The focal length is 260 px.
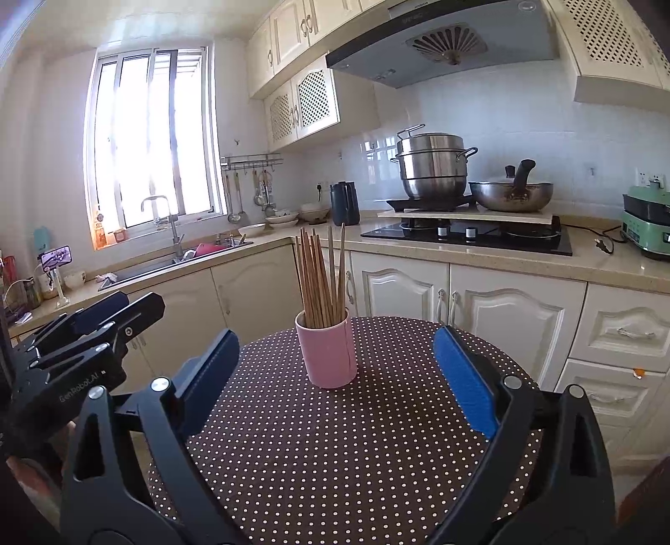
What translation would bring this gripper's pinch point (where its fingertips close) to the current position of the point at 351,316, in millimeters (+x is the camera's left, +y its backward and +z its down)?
(-60, -973, 215)

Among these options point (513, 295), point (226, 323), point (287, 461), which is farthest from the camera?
point (226, 323)

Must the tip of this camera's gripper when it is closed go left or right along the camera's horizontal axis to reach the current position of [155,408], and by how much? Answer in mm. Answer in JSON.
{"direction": "left", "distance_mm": 57}

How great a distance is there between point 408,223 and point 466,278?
18.13 inches

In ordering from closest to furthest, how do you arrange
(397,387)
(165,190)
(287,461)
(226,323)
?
(287,461) < (397,387) < (226,323) < (165,190)

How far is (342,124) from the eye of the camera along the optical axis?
1.24m

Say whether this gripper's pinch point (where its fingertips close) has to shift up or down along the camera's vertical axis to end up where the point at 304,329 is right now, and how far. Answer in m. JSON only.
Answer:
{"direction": "down", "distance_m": 0.061}

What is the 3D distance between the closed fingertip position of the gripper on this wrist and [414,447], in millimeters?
233

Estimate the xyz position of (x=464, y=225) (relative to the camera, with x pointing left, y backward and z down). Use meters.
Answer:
(-0.443, -0.821, -0.113)

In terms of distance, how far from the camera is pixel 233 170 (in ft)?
5.16

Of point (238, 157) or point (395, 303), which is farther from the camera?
point (238, 157)

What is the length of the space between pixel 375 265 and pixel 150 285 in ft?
2.94

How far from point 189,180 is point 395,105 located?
137.3 cm

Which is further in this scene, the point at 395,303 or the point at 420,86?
the point at 420,86

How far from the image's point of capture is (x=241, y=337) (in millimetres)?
1145

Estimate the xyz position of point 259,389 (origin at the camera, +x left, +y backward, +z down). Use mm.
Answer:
(128, -373, 216)

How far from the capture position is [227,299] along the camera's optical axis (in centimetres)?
108.4

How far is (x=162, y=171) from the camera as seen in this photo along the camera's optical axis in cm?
133.8

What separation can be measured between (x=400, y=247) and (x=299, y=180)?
1327mm

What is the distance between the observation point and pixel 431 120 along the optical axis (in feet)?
3.70

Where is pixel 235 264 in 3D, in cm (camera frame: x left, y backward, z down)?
(45.3, -109.8, 2.8)

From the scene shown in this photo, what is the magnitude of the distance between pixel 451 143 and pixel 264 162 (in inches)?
51.76

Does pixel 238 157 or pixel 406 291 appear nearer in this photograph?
pixel 406 291

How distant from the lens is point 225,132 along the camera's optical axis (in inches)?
58.79

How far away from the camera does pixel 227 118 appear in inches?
58.41

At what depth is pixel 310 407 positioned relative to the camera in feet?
1.08

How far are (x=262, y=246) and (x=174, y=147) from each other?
100.4 cm
